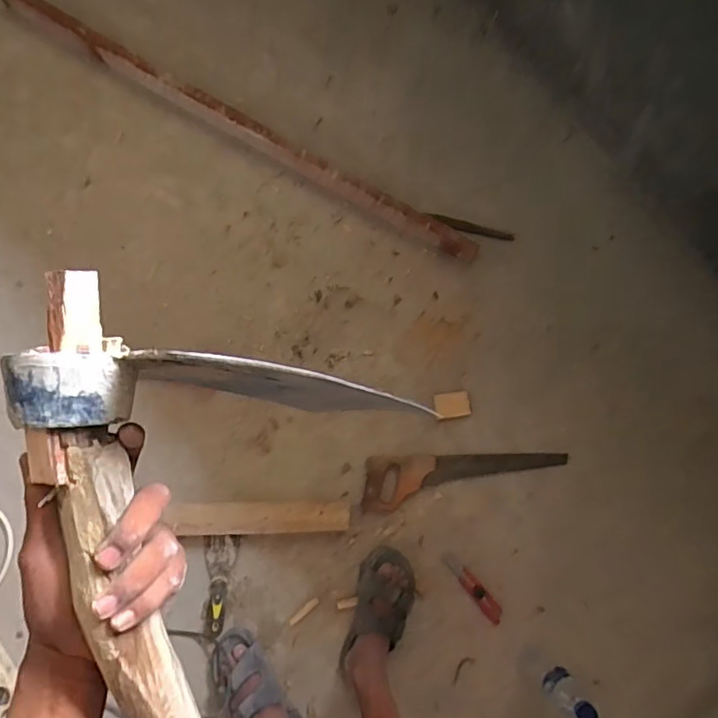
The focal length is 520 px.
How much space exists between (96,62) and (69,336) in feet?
3.638

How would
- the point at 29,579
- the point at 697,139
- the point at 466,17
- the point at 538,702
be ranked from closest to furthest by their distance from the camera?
the point at 29,579 < the point at 697,139 < the point at 538,702 < the point at 466,17

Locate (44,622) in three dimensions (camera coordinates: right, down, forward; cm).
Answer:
(-18.3, 15.3, 30.1)

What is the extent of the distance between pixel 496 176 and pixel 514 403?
49.6cm

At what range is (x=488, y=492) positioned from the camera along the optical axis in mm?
1110

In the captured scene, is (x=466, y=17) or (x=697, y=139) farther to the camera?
(x=466, y=17)

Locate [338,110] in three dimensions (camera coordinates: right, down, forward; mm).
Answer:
(-46, -554, 1153)

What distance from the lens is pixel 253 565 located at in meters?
1.065

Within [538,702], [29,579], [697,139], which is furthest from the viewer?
[538,702]

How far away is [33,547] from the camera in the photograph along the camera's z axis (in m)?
0.297

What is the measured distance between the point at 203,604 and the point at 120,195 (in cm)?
87.5

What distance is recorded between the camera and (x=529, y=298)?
1.322 metres

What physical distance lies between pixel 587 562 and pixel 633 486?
0.190m

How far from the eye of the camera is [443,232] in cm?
109.3

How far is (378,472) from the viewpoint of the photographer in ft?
3.522

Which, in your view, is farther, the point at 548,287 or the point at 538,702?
the point at 548,287

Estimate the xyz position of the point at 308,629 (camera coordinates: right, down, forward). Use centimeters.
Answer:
(-10.2, 55.1, 105.4)

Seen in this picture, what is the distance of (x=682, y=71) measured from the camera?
3.041 feet

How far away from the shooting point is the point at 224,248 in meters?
1.120

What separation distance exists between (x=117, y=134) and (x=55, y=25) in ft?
0.809

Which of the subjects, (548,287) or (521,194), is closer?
(521,194)

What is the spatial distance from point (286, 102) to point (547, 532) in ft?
3.627

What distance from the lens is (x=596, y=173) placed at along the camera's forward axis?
116.1 cm
